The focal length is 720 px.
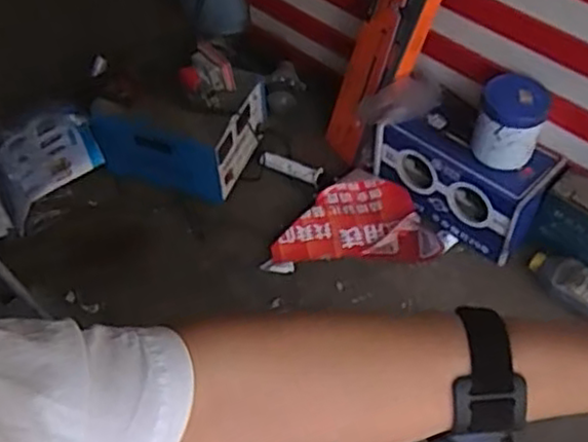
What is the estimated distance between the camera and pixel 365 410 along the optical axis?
354 mm

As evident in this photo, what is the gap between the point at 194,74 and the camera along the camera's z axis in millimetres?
1445

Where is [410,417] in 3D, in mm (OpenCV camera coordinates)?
(58, 98, 357)

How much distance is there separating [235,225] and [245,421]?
3.796ft

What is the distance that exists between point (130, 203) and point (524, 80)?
31.55 inches

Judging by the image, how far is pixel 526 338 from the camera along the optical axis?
362 millimetres

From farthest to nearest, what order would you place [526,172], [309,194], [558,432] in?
[309,194] > [526,172] > [558,432]

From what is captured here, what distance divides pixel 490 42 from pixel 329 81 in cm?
48.7

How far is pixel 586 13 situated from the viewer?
116.7 cm

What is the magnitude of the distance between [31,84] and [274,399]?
170.3cm

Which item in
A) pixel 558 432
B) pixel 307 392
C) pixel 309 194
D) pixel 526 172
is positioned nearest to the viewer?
pixel 307 392

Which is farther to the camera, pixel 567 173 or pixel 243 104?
pixel 243 104

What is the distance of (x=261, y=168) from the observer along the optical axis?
1565mm

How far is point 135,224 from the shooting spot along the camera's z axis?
148.0 centimetres

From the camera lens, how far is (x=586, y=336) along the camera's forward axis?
36.2cm

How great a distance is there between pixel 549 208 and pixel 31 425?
123.4 cm

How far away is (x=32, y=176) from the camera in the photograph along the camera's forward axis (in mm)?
1421

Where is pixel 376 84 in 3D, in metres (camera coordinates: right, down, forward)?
(0.167, -0.276, 1.465)

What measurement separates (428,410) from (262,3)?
1.561 metres

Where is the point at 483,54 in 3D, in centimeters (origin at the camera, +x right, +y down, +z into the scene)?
(35.1, -30.7, 133.8)

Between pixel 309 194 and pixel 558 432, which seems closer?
pixel 558 432

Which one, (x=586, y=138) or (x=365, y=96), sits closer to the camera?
(x=586, y=138)

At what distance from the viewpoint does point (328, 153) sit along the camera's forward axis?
1.562 m
